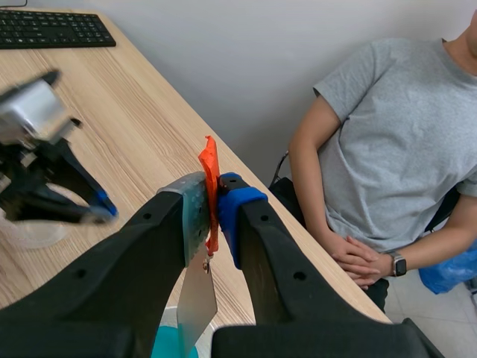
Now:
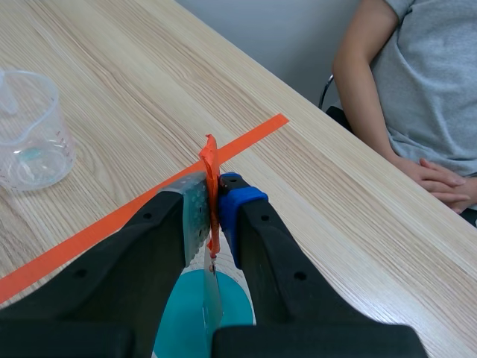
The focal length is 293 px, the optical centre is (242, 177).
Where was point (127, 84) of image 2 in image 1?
[119, 156]
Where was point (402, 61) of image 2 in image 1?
[341, 155]
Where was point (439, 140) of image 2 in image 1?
[363, 221]
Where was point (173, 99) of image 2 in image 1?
[155, 174]
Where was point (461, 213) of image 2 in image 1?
[374, 284]
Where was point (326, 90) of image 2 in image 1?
[282, 163]
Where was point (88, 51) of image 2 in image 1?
[88, 122]
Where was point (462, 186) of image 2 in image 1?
[375, 262]
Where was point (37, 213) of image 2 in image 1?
[36, 268]
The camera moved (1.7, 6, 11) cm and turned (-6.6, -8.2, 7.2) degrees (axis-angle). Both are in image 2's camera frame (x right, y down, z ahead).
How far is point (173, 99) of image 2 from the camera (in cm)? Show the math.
Same point in image 1: (155, 174)
Lens distortion: small
Corrected for the turn = (155, 174) rotated by (6.6, 8.2, -7.2) degrees = (197, 149)
Shift in y = 149 - 99 = 50 px
Pixels from centre = 149 - 177 = -28 px
Depth = (focal length · move down - pixels from centre · move ahead) / shift = (293 · 6 - (-28) · 11) / 50 = (1758 - (-308)) / 50 = 2066 / 50 = 41.3 cm
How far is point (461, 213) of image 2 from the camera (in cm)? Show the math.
Same point in image 1: (374, 284)
Lens distortion: small
Corrected for the turn = (374, 284) rotated by (6.6, 8.2, -7.2) degrees = (434, 234)
Shift in x = 434 - 461 = -27 px
Pixels from centre = 434 - 242 = 192 px
Depth = (focal length · move right - pixels from centre · move ahead) / shift = (293 · 1.7 - 192 · 11) / (-27) = (498.1 - 2112) / (-27) = -1613.9 / (-27) = 59.8 cm
